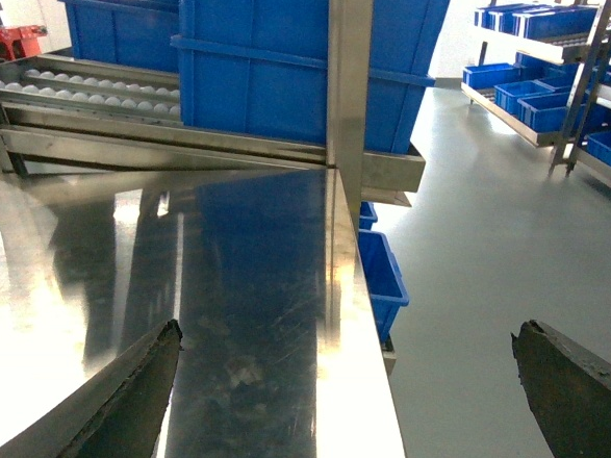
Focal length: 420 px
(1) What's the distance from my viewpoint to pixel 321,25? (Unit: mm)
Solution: Roughly 731 millimeters
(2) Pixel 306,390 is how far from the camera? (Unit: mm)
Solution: Roughly 333 millimeters
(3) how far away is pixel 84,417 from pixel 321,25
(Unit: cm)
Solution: Roughly 77.1 centimeters
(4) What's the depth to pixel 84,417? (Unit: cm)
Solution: Roughly 6.7 centimeters
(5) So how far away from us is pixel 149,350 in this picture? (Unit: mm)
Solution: Roughly 85 millimeters
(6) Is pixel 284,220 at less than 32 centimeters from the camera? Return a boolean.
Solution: False
